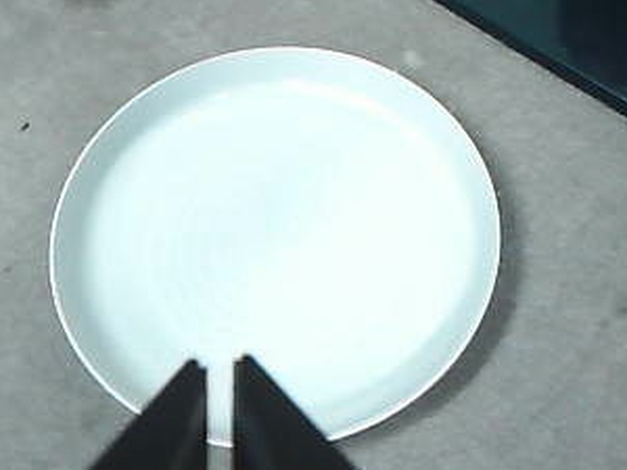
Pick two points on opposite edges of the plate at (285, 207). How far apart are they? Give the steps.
Actual size ~ 18.4 cm
Edges: (51, 246), (498, 246)
Apparent size = 498 - 51 = 447 px
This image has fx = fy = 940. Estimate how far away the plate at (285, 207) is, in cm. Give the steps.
Depth = focal length * actual size / apparent size = 940 * 18.4 / 447 = 38.7 cm
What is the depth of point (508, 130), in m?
0.415
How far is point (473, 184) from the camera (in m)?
0.391
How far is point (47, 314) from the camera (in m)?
0.405
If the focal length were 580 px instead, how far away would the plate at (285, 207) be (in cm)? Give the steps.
Depth = focal length * actual size / apparent size = 580 * 18.4 / 447 = 23.9 cm
